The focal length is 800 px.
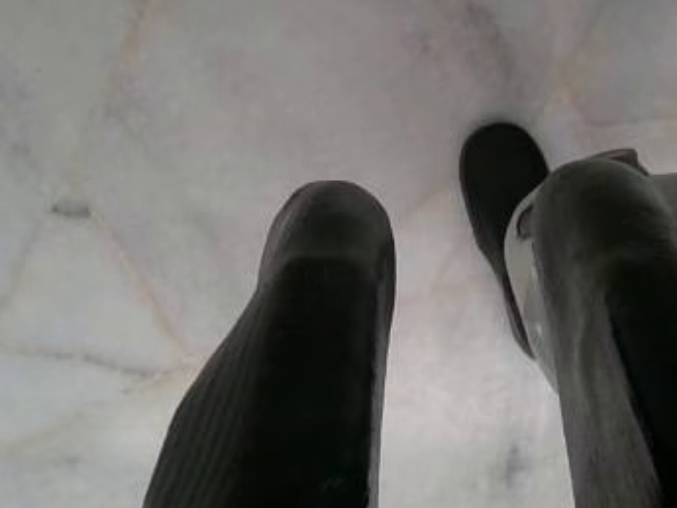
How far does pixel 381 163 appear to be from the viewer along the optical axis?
61.8 cm

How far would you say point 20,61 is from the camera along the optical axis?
0.634 m

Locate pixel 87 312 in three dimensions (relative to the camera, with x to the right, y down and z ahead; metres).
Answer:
(-0.202, 0.046, 0.675)

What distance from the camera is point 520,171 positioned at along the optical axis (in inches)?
22.66

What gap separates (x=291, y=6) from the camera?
599 millimetres

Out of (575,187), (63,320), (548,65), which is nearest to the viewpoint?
(575,187)

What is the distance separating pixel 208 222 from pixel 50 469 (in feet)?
0.836

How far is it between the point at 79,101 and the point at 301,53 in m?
0.178

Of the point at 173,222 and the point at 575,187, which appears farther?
the point at 173,222

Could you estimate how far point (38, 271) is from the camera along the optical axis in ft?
2.202

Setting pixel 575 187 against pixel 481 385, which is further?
pixel 481 385

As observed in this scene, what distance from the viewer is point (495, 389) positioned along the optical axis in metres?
0.648

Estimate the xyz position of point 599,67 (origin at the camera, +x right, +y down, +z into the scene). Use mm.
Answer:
(198, -141, 585)

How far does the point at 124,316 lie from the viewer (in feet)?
2.204

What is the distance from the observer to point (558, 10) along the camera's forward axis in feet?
1.903

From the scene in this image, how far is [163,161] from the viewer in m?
0.638

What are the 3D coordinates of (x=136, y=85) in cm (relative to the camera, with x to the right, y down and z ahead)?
(-15.6, -13.2, 62.7)

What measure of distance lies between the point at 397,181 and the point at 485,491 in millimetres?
265

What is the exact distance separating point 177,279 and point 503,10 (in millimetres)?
332

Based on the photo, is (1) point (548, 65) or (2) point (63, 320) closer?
(1) point (548, 65)

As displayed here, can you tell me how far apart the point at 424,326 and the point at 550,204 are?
55.4cm

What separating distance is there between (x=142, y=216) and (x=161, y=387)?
5.61 inches

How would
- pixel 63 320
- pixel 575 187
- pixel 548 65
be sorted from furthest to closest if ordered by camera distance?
1. pixel 63 320
2. pixel 548 65
3. pixel 575 187
